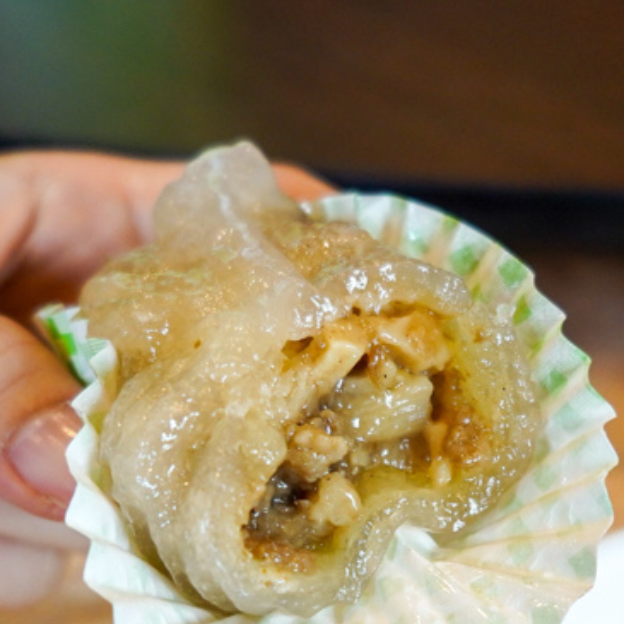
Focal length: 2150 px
1. For a 40 mm opening, is the dumpling wrapper at (296, 394) narrow enough? Reply YES or NO.
NO
2. Ignore everything else; how wide is the meat filling at (359, 424)?
about 25 mm
3. Estimate the physical length of the meat filling at (359, 424) from the picture.
about 38 mm
4. The green striped paper liner at (421, 573) — depth?
about 274 mm
